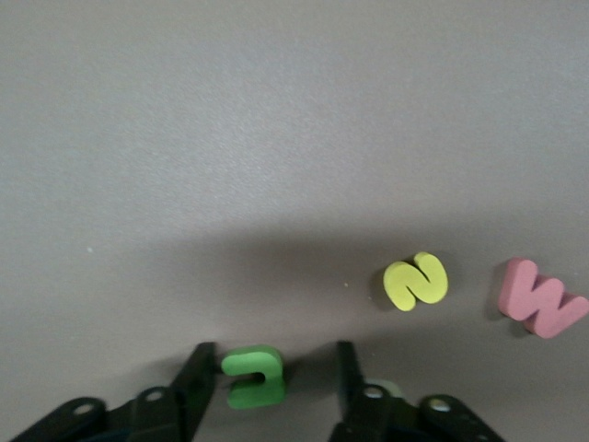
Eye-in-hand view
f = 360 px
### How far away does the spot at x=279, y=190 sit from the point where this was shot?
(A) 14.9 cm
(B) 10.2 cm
(A) 14.9 cm

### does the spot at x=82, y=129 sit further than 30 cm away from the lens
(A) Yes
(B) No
(B) No

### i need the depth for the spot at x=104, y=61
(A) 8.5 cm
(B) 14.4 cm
(B) 14.4 cm

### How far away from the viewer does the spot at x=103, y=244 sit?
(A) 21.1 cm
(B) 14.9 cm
(B) 14.9 cm

